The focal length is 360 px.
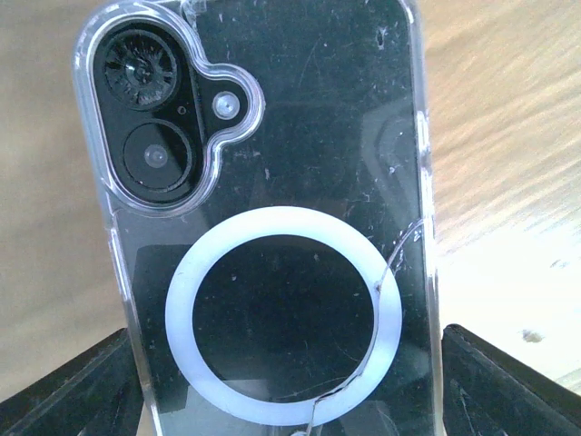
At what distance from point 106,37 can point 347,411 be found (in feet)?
0.331

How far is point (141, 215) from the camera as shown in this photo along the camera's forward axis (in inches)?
3.06

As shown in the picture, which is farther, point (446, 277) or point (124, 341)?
point (446, 277)

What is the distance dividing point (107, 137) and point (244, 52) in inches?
1.34

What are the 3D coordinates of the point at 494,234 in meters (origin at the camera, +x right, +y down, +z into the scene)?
(0.068, 0.004, 0.118)

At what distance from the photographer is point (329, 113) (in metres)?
0.075

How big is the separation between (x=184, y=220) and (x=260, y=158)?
0.021 meters

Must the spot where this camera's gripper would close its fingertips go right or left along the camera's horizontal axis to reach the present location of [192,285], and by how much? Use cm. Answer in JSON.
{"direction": "left", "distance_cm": 2.3}

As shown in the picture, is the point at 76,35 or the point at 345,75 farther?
the point at 76,35

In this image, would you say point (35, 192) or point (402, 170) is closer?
point (402, 170)

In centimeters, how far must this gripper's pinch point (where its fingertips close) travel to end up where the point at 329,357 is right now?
1.3

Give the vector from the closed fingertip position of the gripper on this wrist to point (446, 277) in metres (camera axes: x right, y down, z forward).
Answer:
(0.052, -0.016, 0.024)

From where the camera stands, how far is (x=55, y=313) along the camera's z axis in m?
0.116

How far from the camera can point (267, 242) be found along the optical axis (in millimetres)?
80

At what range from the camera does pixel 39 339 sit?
11.7cm

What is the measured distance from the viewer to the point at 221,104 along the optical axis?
0.074 meters

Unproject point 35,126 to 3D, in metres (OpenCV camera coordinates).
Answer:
(-0.079, -0.030, 0.110)

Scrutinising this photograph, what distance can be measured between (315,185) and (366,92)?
0.88 inches

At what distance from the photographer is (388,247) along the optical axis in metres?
0.081

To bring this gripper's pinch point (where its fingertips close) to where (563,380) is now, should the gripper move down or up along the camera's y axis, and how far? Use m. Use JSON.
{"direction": "down", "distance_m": 0.022}

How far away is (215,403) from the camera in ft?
0.282

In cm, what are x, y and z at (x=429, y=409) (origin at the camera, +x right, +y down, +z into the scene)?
(3.5, 4.7, 8.8)

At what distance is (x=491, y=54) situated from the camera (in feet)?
0.368

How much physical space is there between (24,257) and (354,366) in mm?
108

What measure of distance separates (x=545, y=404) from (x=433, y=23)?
106 millimetres
